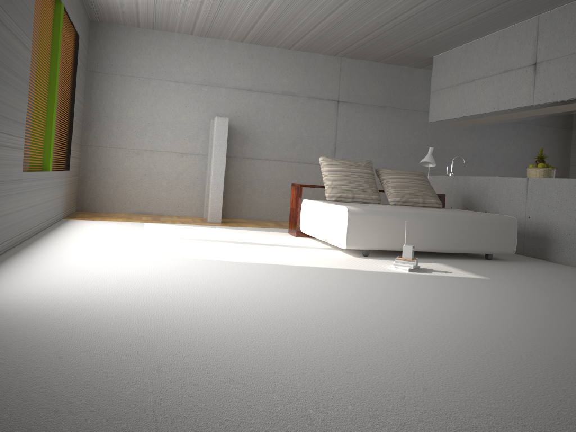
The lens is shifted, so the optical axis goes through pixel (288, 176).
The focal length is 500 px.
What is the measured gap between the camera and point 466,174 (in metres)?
10.2

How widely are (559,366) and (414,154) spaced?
25.5 feet

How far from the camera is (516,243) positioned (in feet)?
18.8

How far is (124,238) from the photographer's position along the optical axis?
211 inches

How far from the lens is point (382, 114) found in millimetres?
9639

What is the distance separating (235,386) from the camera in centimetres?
181

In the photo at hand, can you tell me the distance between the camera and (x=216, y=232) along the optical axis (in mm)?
6556

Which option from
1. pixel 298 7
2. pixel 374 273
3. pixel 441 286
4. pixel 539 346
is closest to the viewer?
pixel 539 346

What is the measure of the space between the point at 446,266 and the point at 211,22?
518 cm

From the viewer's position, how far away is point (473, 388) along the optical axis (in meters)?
1.94

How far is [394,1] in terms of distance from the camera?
638cm

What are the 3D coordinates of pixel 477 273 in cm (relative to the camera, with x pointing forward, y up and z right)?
(477, -93, 182)

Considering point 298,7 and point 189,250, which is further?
point 298,7

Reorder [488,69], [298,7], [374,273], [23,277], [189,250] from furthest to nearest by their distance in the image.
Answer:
[488,69], [298,7], [189,250], [374,273], [23,277]

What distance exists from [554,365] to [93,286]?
8.61ft

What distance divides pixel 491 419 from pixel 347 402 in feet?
1.59

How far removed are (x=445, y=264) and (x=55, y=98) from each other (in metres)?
4.71

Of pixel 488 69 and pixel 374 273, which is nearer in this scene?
pixel 374 273

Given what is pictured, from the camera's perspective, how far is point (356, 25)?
24.4 feet

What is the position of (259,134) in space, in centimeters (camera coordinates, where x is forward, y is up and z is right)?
(898, 76, -51)

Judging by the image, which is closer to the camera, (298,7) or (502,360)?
(502,360)

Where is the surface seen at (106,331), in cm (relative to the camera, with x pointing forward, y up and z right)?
(231, -72, -84)

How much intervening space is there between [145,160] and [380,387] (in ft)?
23.6
